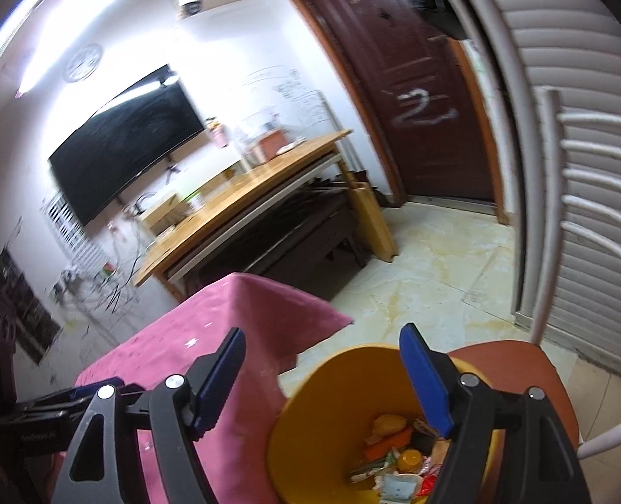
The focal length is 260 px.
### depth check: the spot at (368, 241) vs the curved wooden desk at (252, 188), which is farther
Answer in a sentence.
Comparing the curved wooden desk at (252, 188) and the spot at (368, 241), the more distant object is the spot at (368, 241).

